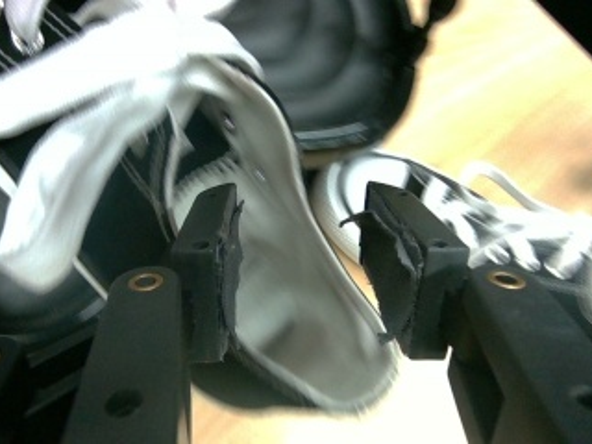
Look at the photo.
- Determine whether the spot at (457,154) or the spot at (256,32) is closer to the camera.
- The spot at (256,32)
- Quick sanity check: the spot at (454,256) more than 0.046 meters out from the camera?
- Yes
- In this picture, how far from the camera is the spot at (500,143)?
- 0.366 meters
